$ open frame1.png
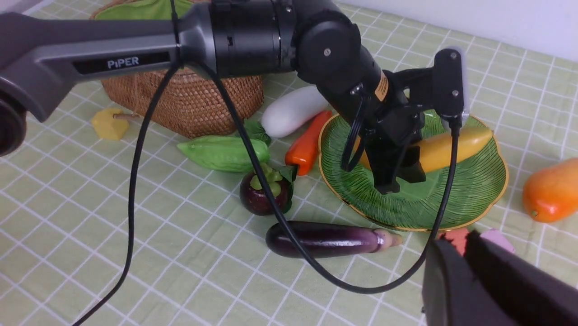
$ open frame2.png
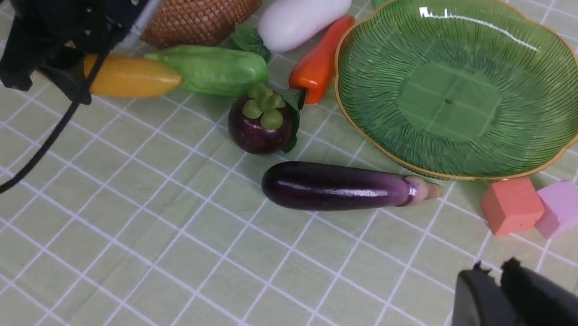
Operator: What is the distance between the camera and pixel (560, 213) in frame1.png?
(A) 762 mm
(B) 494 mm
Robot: B
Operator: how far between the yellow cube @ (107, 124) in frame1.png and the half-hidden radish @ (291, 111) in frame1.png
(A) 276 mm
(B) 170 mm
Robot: A
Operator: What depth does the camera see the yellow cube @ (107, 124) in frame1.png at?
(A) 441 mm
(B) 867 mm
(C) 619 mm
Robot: C
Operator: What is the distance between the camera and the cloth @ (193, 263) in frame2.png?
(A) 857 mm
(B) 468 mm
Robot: B
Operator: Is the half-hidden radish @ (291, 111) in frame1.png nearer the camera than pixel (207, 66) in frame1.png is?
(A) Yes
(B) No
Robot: B
